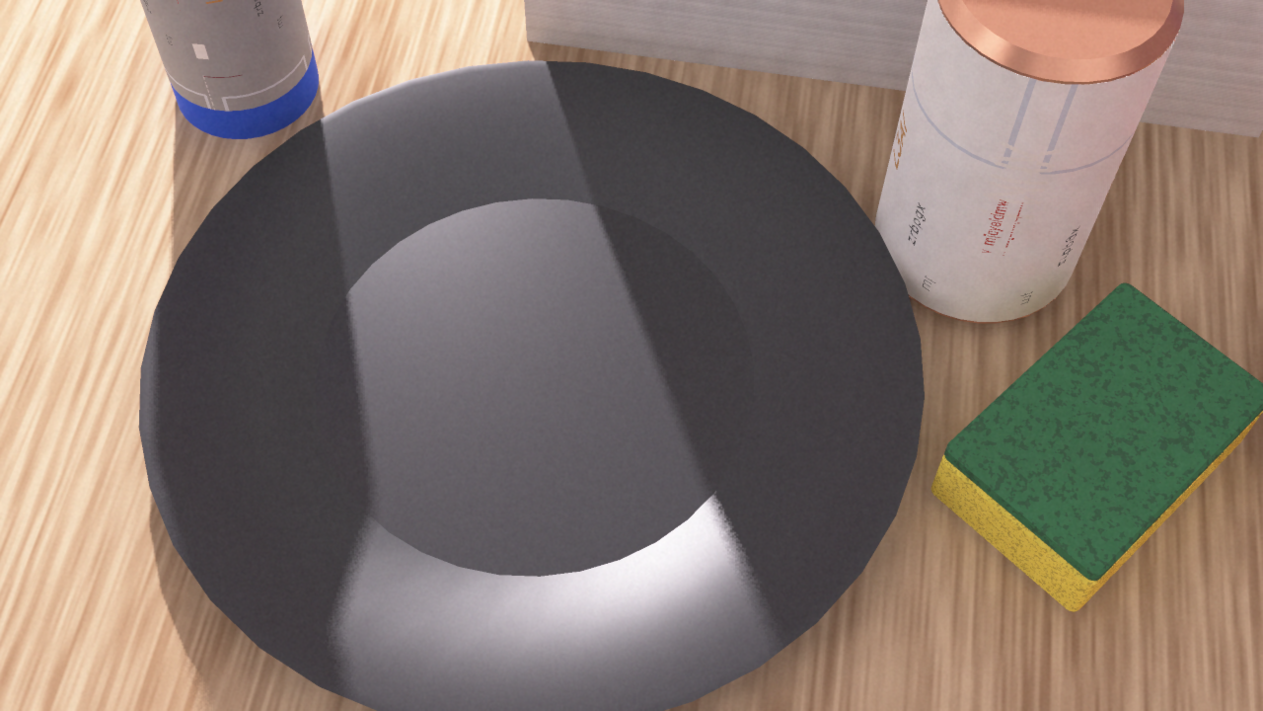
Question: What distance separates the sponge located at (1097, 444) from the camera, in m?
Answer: 0.442

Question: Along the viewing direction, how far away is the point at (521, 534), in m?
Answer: 0.454

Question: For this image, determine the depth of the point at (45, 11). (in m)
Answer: 0.566

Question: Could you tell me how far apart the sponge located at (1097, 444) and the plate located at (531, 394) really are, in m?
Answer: 0.168

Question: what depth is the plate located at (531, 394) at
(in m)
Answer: 0.478

